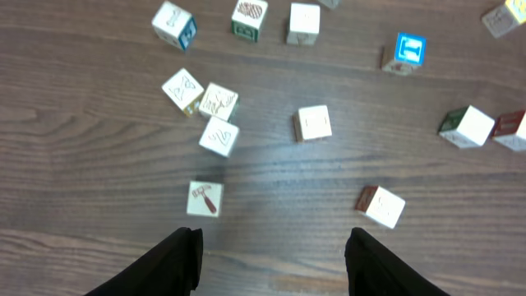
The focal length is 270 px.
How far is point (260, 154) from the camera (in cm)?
28.6
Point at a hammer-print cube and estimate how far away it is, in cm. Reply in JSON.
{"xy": [204, 198], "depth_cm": 24.9}
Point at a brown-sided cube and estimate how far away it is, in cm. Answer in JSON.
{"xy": [380, 205], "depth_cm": 25.7}
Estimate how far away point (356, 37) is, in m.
0.307
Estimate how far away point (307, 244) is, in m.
0.279
